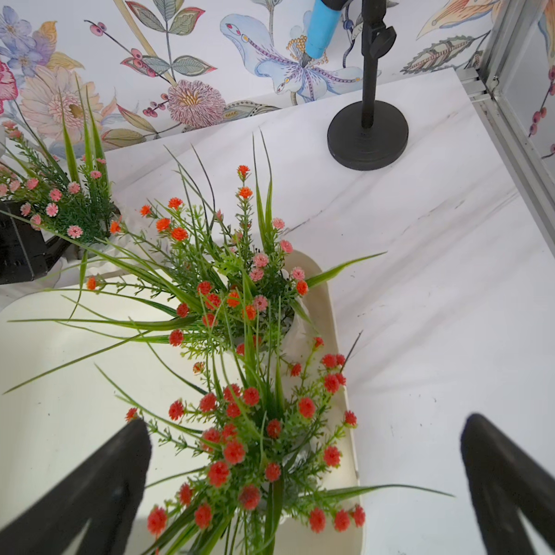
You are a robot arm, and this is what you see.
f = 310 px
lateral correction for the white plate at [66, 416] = left
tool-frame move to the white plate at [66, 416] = left by 26.4 cm, down by 20.8 cm and forward by 17.5 cm
